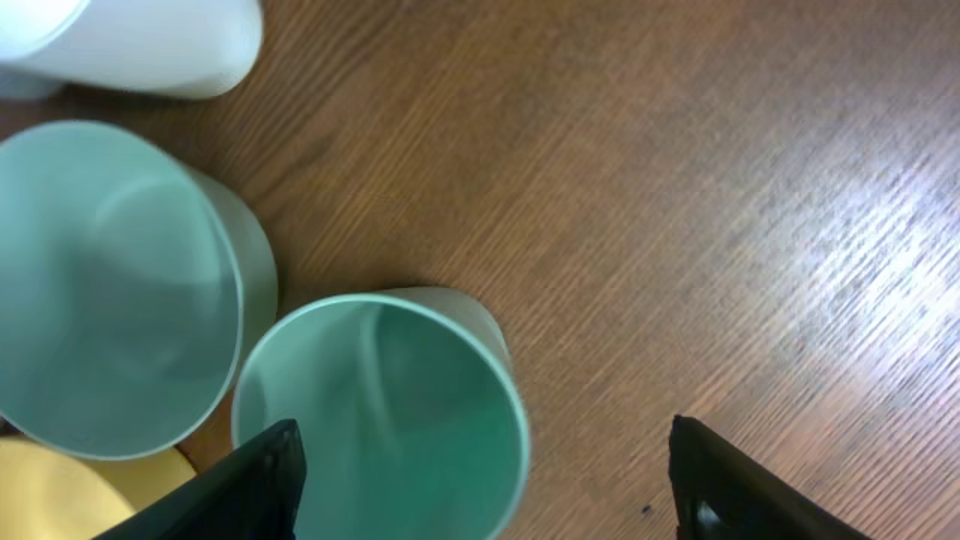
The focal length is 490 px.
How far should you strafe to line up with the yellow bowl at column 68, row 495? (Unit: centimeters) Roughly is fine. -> Estimate: 20 cm to the left.
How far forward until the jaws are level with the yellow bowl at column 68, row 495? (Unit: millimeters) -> That'd be 92 mm.
